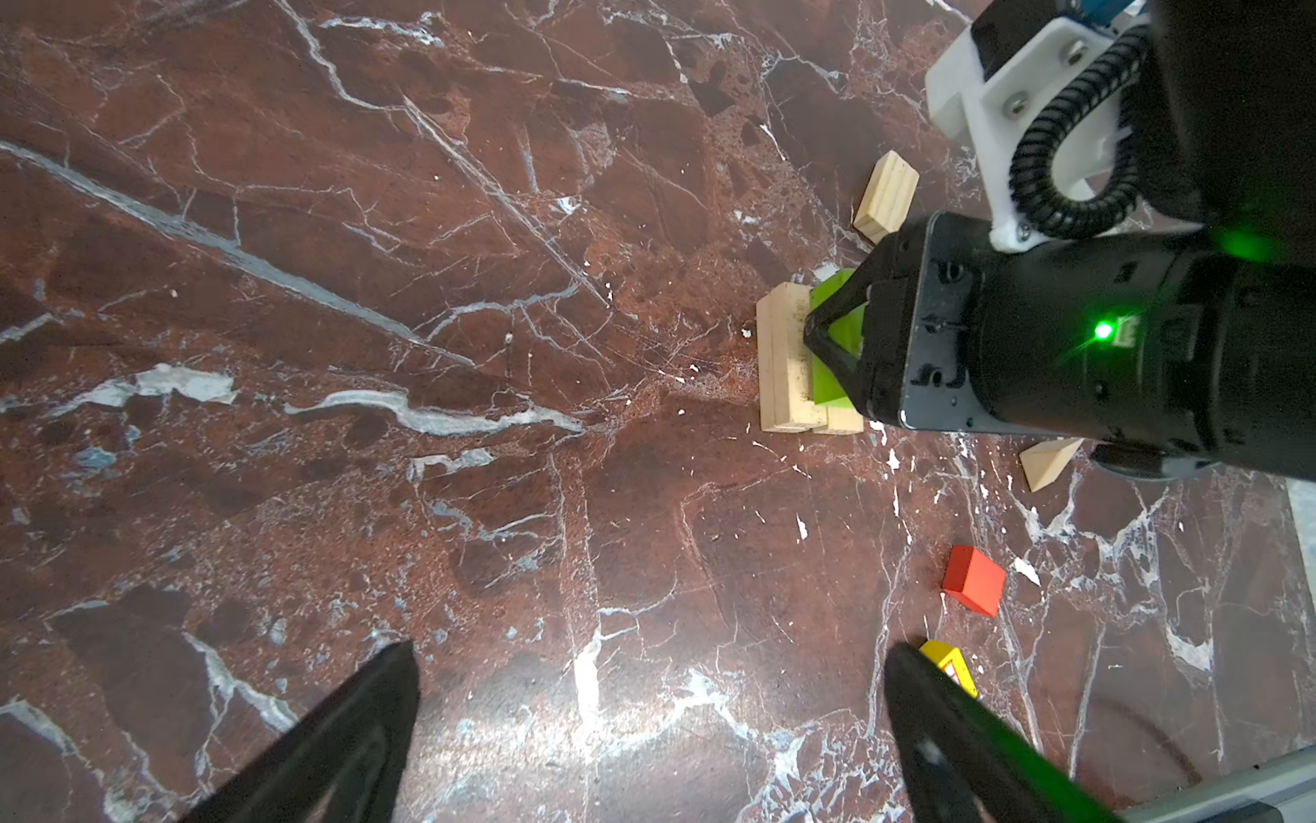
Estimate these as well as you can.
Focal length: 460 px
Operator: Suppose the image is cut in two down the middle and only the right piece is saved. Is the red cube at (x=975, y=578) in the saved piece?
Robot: yes
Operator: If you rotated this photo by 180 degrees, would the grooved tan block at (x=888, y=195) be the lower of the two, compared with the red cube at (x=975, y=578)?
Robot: yes
